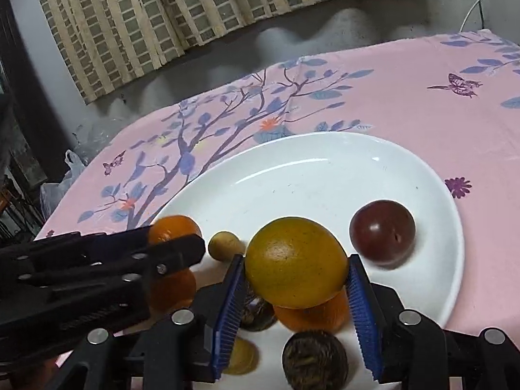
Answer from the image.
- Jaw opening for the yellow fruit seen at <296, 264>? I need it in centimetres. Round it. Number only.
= 4
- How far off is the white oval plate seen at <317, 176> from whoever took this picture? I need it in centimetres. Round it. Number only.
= 27
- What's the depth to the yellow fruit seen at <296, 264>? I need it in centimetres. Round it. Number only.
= 10
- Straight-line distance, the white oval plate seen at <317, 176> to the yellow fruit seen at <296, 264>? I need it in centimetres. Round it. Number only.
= 17
